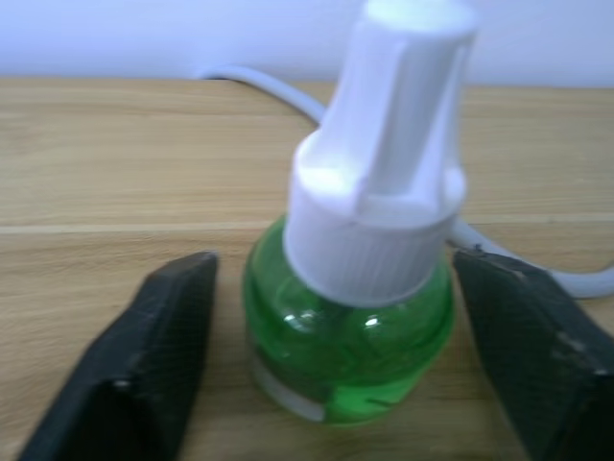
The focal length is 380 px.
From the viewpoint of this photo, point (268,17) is 0.19 m away.
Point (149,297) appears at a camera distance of 0.07 m.
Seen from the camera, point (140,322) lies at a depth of 0.06 m.
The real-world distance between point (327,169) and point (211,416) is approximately 0.06 m.
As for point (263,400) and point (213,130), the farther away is point (213,130).
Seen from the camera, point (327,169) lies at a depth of 0.06 m.
